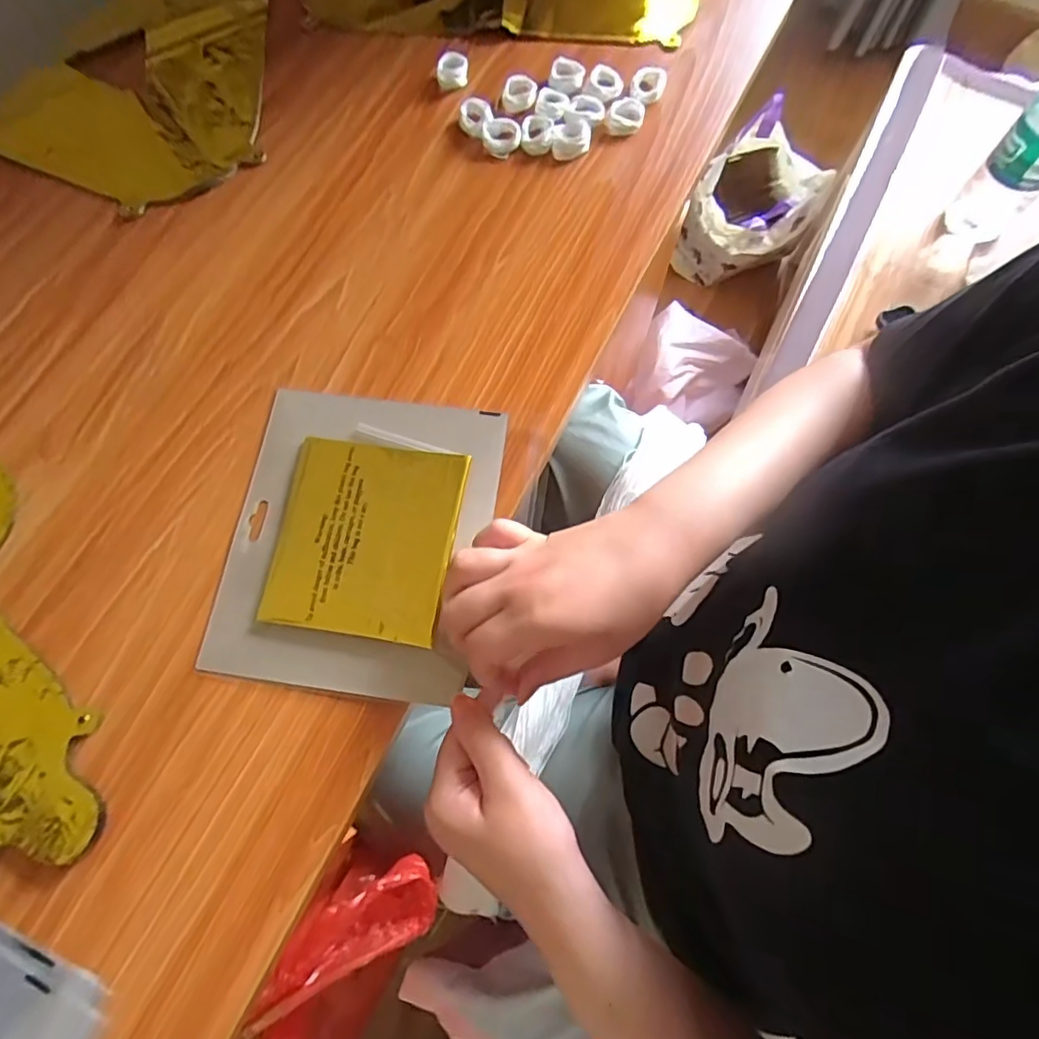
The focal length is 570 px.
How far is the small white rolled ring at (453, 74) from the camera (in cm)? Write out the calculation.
Edges: (451, 50), (451, 91)
Actual span ~ 3.4 cm
Apparent span = 91 - 50 = 41 px
Distance = focal length * actual span / apparent span = 570 * 3.4 / 41 = 47.3 cm
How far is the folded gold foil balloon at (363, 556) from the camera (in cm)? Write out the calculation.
Edges: (380, 445), (341, 635)
Actual span ~ 12.2 cm
Apparent span = sqrt((380 - 341)**2 + (635 - 445)**2) = 194 px
Distance = focal length * actual span / apparent span = 570 * 12.2 / 194 = 35.8 cm
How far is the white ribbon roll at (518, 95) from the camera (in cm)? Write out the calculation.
Edges: (517, 74), (517, 116)
Actual span ~ 3.4 cm
Apparent span = 116 - 74 = 42 px
Distance = focal length * actual span / apparent span = 570 * 3.4 / 42 = 46.1 cm
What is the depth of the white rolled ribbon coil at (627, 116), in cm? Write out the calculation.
Edges: (605, 116), (644, 116)
Actual span ~ 3.2 cm
Apparent span = 644 - 605 = 39 px
Distance = focal length * actual span / apparent span = 570 * 3.2 / 39 = 46.8 cm
